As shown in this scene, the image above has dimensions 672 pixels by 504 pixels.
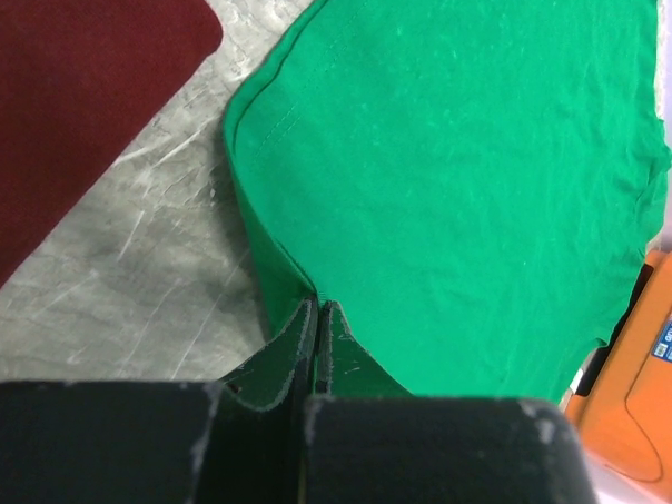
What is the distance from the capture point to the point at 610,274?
0.521 meters

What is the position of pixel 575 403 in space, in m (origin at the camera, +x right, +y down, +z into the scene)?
(0.349, 0.220, 0.622)

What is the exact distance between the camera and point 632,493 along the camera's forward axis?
2.367 feet

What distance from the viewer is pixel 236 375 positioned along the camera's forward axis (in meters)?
0.083

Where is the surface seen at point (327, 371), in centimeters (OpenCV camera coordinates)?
(-0.2, 2.4, 8.7)

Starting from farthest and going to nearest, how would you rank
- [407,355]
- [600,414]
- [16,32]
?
[600,414]
[407,355]
[16,32]

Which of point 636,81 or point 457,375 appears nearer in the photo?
point 457,375

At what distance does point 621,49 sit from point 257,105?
341 millimetres

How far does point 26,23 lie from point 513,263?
34.9 centimetres

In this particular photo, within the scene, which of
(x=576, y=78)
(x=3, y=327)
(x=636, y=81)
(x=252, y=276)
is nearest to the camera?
(x=3, y=327)

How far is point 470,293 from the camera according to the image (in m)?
0.328

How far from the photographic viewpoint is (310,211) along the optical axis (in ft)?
0.683

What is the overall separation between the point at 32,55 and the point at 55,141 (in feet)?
0.054

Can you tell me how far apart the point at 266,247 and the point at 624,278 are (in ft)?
1.818

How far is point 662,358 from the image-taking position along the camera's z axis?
58.0 cm

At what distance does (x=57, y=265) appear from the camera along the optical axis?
146 mm

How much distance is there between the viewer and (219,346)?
7.81 inches

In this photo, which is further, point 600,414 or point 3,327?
point 600,414

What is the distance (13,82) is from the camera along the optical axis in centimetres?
8.2

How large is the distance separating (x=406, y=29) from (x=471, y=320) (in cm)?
22.3

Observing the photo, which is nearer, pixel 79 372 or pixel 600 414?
pixel 79 372

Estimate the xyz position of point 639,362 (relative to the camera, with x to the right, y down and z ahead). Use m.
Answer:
(0.424, 0.154, 0.595)

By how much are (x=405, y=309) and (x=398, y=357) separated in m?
0.038
